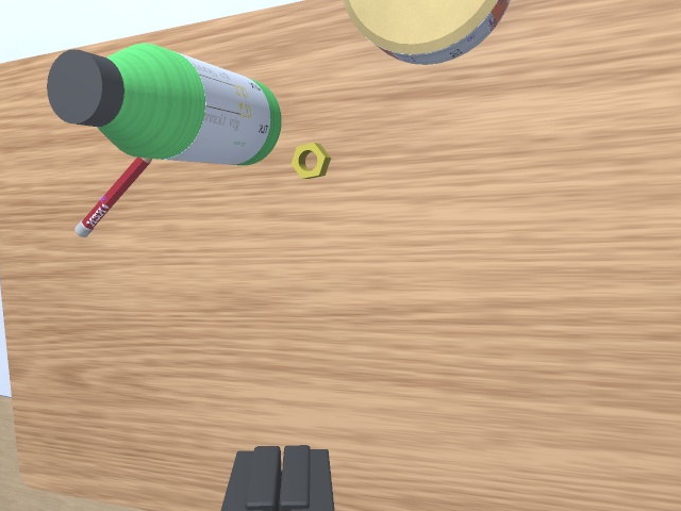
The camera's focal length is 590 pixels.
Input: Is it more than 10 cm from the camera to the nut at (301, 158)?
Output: Yes
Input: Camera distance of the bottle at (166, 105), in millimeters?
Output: It's 261 mm away.
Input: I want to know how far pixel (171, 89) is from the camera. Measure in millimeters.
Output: 262 mm.
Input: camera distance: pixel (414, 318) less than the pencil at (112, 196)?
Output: Yes
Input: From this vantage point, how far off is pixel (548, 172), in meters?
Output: Roughly 0.309 m.
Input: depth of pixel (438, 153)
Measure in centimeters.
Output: Pixel (438, 153) sits about 32.7 cm away.
